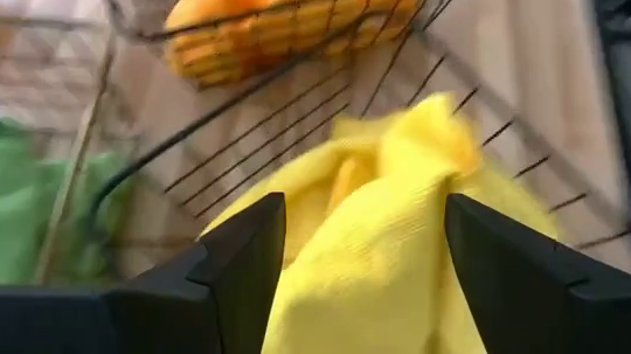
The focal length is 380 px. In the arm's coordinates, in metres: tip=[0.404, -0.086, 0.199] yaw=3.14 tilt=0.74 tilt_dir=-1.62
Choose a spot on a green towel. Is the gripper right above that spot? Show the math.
Green towel: at (9, 182)
Going straight down, the gripper lands at: (352, 246)
Offset right in the image ~ -0.198 m
Offset up in the image ~ 0.041 m
Image right, in the arm's axes = (cos(yaw), sin(yaw)) = (cos(3.14), sin(3.14)) = (-1.000, 0.002)
Image up, in the arm's axes = (-sin(yaw), cos(yaw)) = (-0.002, -1.000)
Move = offset right * image right + offset up * image up = -0.198 * (-1.000, 0.002) + 0.041 * (-0.002, -1.000) = (0.198, -0.041) m
Goal = tip + move = (0.404, -0.086) + (0.198, -0.041) = (0.602, -0.127) m
Distance to move = sqrt(0.198**2 + (-0.041)**2) = 0.202 m
Lined up (within 0.02 m)? 0.202 >= 0.02, so no
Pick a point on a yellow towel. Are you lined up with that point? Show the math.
Yellow towel: at (371, 299)
Going straight down, the gripper lands at: (352, 246)
Offset right in the image ~ 0.010 m
Offset up in the image ~ -0.023 m
Image right, in the arm's axes = (cos(yaw), sin(yaw)) = (cos(3.14), sin(3.14)) = (-1.000, 0.002)
Image up, in the arm's axes = (-sin(yaw), cos(yaw)) = (-0.002, -1.000)
Move = offset right * image right + offset up * image up = 0.010 * (-1.000, 0.002) + (-0.023) * (-0.002, -1.000) = (-0.010, 0.023) m
Goal = tip + move = (0.404, -0.086) + (-0.010, 0.023) = (0.394, -0.063) m
Distance to move = sqrt((-0.010)**2 + 0.023**2) = 0.025 m
Lined up (within 0.02 m)? 0.025 >= 0.02, so no
